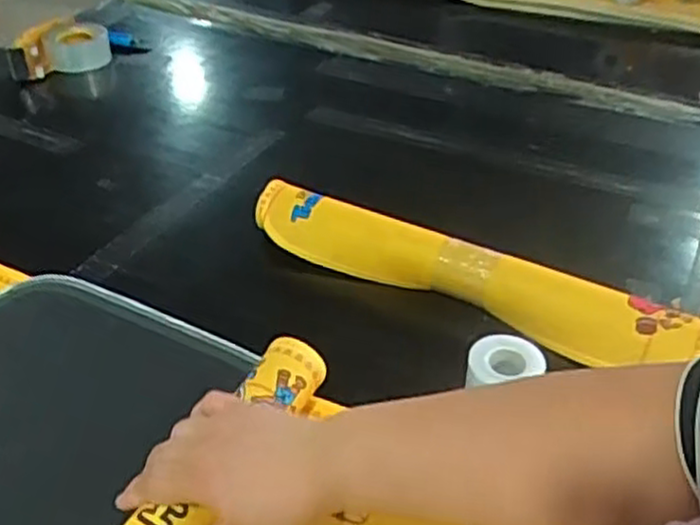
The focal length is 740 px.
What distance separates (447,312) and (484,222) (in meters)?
0.239

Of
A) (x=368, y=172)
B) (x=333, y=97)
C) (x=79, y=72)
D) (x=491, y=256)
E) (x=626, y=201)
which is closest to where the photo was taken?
(x=491, y=256)

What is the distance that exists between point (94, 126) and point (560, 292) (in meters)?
0.785

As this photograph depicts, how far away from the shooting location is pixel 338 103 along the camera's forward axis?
1207 millimetres

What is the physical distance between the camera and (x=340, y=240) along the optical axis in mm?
842

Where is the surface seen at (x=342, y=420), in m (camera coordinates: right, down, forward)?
(-0.005, 0.098, 0.459)

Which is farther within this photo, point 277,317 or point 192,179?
point 192,179

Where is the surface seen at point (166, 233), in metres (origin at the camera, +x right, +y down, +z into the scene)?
(-0.219, -0.034, 0.877)

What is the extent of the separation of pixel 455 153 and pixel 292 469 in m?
0.725

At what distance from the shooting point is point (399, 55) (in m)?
1.360

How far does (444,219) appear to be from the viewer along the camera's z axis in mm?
1044

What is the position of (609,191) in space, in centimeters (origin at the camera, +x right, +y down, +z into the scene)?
(34.9, -9.5, 99.8)

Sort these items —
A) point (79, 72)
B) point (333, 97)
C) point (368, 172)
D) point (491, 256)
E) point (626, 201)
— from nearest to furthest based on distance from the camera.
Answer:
1. point (491, 256)
2. point (626, 201)
3. point (368, 172)
4. point (333, 97)
5. point (79, 72)

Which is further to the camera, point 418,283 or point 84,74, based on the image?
point 84,74

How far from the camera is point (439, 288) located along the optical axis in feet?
2.667

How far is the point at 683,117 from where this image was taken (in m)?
1.142

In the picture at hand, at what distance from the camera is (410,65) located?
1331 mm

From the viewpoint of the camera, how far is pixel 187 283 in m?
0.858

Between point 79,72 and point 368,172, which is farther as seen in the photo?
point 79,72

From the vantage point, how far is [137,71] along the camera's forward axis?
54.76 inches

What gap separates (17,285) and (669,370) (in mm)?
589

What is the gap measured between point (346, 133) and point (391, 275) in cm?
38.7

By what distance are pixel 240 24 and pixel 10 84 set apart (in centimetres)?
48.7
